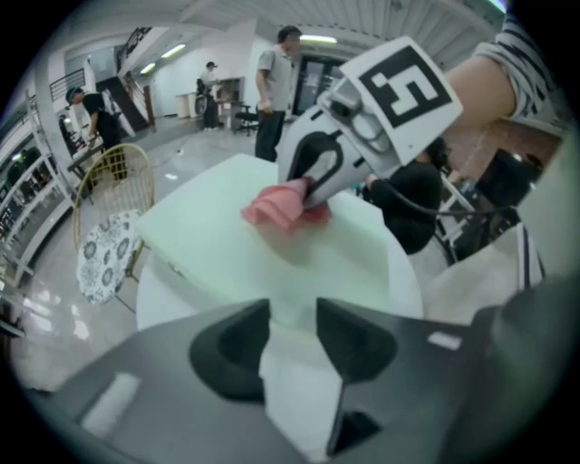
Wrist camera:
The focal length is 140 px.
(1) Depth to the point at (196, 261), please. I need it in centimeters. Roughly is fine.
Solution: around 12 centimeters
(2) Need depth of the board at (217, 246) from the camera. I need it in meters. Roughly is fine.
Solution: around 0.14 meters
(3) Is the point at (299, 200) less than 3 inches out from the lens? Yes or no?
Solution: no
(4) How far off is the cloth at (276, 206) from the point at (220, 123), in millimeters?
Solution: around 3751 millimeters
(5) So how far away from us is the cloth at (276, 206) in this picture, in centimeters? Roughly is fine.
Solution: around 13 centimeters
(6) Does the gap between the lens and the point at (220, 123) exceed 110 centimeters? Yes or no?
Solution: yes
